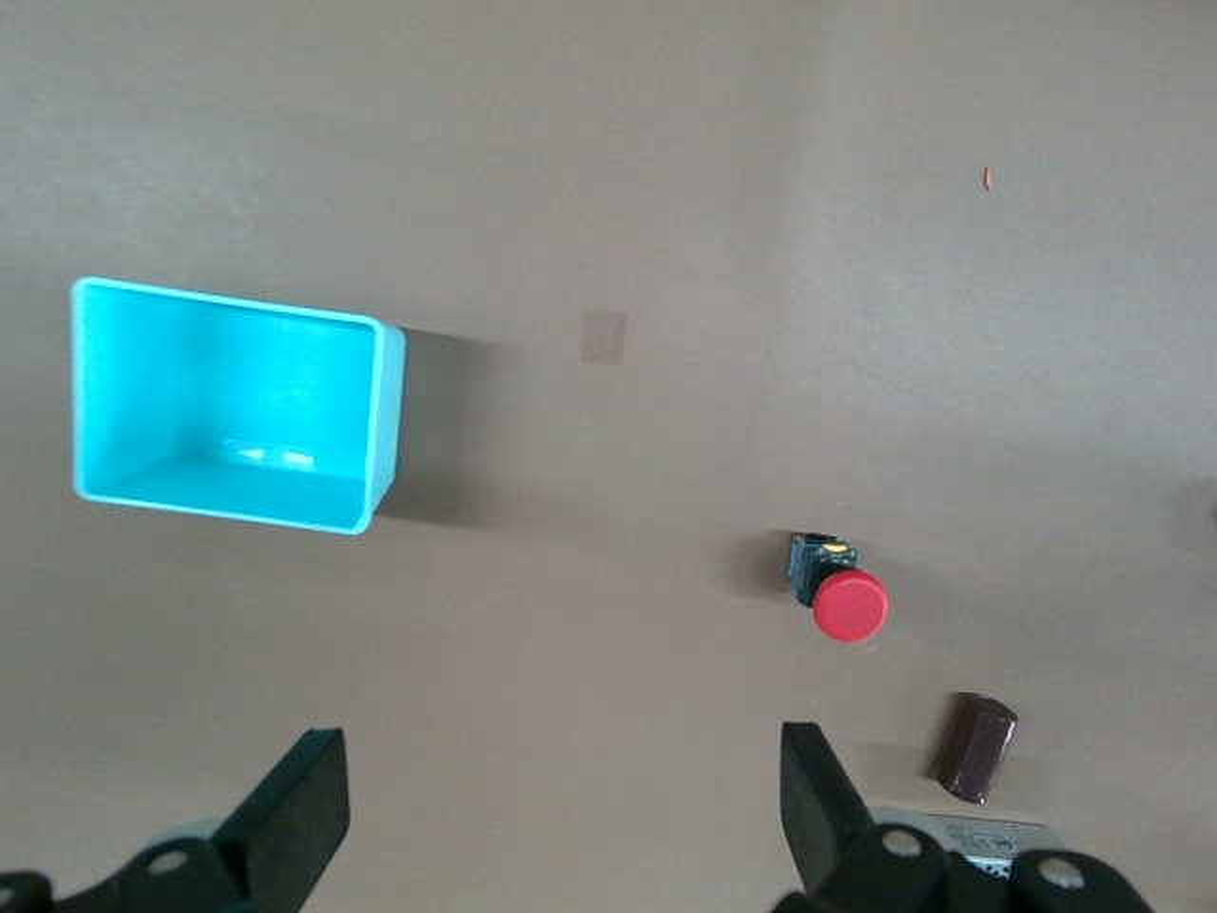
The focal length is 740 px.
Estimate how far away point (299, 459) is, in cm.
42.9
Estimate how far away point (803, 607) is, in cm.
45.5
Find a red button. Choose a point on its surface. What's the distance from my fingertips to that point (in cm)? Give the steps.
Where the fingertips would meet: pixel (568, 743), depth ≈ 16.4 cm
Red button: pixel (850, 600), depth ≈ 37.2 cm
Ahead = object depth − fingertip depth = 37.2 − 16.4 = 20.8 cm
Right of the fingertips ≈ 13.0 cm
Down from the fingertips ≈ 0.6 cm
Straight-line distance = √(ahead² + right² + down²) = √(20.8² + 13.0² + 0.6²) = 24.5 cm
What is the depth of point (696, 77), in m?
0.390
